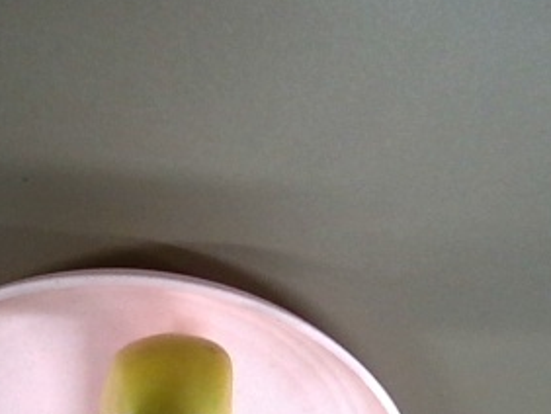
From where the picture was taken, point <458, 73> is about 21.4 centimetres away.
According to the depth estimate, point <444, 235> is 23.4 centimetres from the camera.
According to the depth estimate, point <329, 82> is 21.1 centimetres from the camera.
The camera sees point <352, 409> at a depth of 24.1 centimetres.
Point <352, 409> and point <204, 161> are 9.2 centimetres apart.
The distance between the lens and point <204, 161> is 21.7 centimetres.
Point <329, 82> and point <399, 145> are 2.8 centimetres apart.
